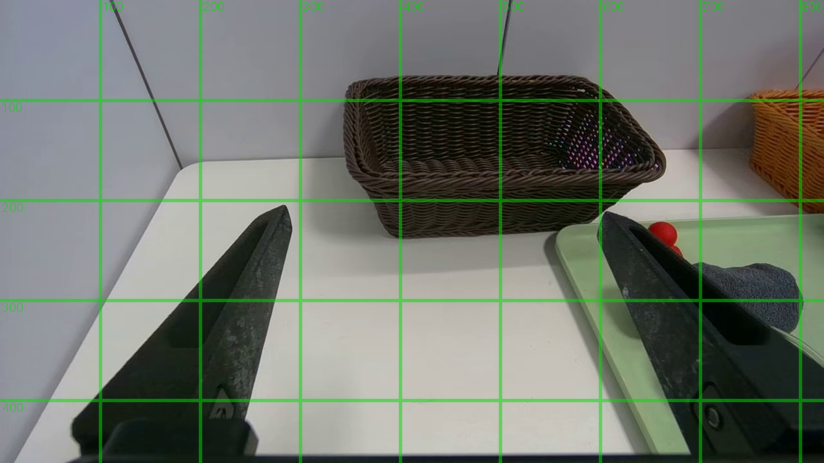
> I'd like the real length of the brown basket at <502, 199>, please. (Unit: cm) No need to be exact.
29 centimetres
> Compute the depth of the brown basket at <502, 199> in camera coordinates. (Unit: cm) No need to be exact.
39 centimetres
